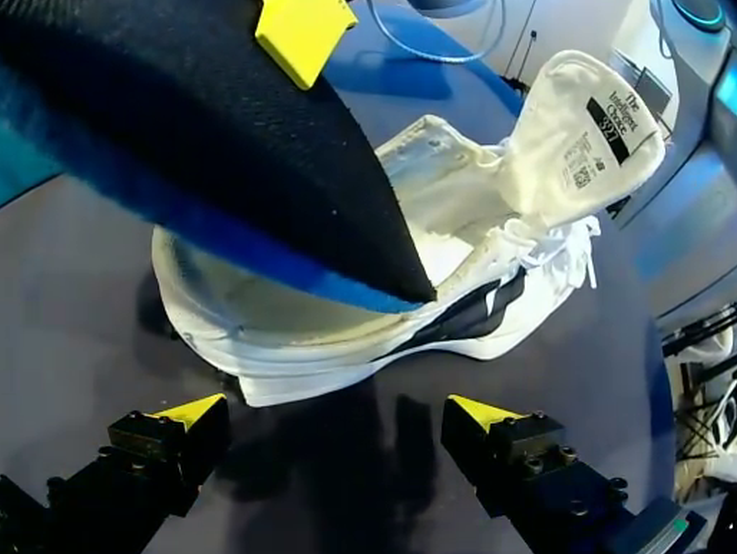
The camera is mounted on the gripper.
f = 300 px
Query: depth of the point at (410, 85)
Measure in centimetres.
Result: Approx. 35.3 cm.
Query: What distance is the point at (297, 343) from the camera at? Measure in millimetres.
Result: Approx. 102 mm.
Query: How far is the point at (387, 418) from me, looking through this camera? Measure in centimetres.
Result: Approx. 17.0 cm.
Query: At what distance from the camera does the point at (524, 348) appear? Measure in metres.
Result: Approx. 0.204 m.
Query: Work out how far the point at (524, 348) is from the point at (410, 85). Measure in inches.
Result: Approx. 13.8 in.
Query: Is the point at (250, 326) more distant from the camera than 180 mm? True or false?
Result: False.
